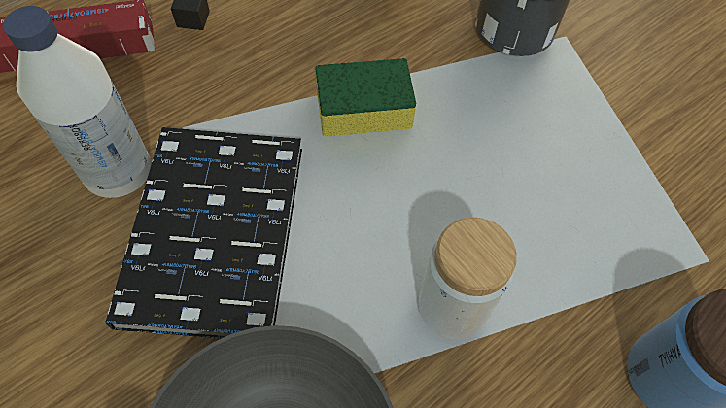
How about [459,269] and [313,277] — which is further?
[313,277]

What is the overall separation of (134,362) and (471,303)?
0.28 m

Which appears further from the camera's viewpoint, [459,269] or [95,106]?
[95,106]

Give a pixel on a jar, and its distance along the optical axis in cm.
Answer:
[711, 356], 39.7 cm

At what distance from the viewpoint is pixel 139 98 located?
631 millimetres

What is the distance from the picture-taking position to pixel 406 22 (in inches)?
27.21

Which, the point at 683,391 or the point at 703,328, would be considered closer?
the point at 703,328

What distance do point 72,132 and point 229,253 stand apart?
0.504 ft

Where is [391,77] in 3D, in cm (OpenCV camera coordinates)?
(2.7, -12.2, 59.8)

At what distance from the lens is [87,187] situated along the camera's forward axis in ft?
1.88

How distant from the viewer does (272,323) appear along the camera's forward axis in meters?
0.51

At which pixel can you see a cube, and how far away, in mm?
[190,9], 653 mm

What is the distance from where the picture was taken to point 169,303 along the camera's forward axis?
19.91 inches

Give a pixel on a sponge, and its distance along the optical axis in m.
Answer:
[365,97], 0.586 m

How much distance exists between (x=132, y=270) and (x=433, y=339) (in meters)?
0.26

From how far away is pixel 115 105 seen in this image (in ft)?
1.65

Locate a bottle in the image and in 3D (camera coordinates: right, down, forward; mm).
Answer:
(77, 105), at (-211, -73, 466)

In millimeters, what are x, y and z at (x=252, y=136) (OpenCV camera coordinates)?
(-104, -64, 588)

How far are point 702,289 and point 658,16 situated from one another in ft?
1.11

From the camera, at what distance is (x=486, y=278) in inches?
16.51

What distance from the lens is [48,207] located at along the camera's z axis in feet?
1.87
